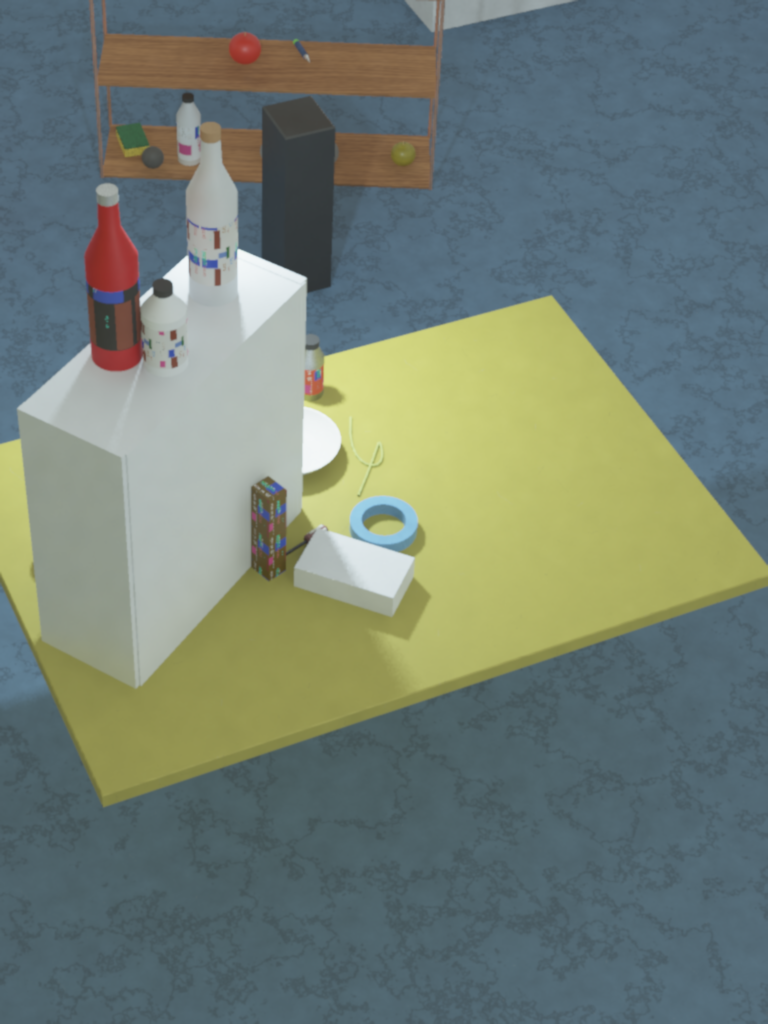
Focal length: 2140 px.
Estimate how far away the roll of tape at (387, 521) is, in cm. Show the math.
Physical size ≈ 11.6 cm
Endpoints: (352, 511), (416, 531)
Apparent size = sqrt((416 - 352)^2 + (531 - 511)^2) = 67 px
Depth = focal length * physical size / apparent size = 2140 * 11.6 / 67 = 370.5 cm
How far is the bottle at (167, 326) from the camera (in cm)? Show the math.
Physical size ≈ 6.6 cm
Endpoints: (141, 328), (187, 326)
Apparent size = sqrt((187 - 141)^2 + (328 - 326)^2) = 46 px
Depth = focal length * physical size / apparent size = 2140 * 6.6 / 46 = 307.0 cm
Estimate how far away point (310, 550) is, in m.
3.540
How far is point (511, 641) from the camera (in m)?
3.478
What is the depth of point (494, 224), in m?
5.326
